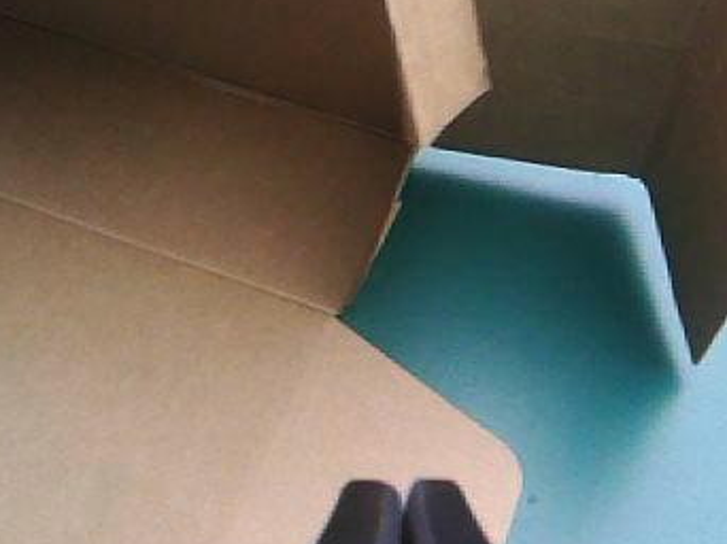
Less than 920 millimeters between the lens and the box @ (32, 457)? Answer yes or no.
Yes

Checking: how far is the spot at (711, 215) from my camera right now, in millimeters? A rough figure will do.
406

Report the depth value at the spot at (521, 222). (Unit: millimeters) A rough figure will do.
486

